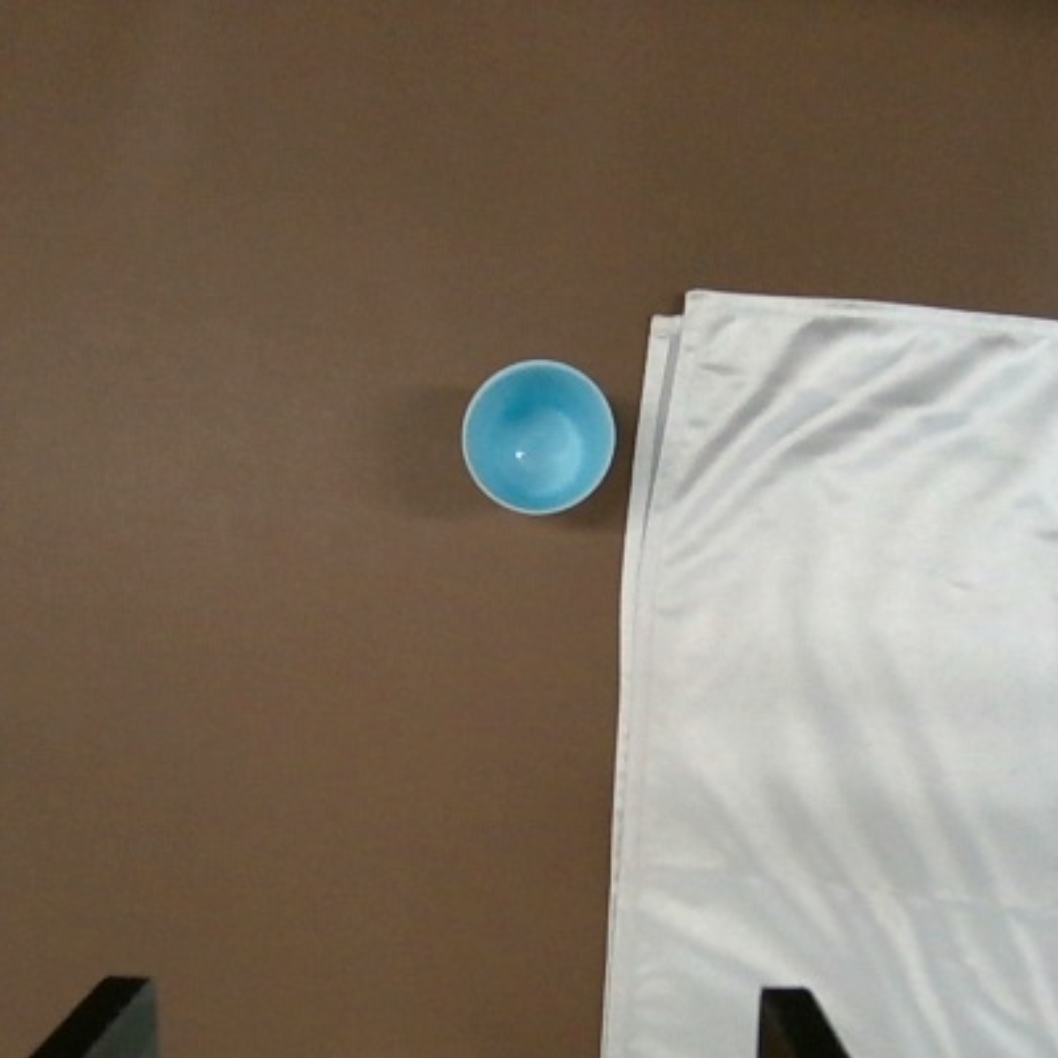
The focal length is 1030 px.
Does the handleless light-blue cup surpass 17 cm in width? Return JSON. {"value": false}
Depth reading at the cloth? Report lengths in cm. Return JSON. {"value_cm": 60.9}
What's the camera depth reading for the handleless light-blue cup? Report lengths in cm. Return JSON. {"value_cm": 58.6}
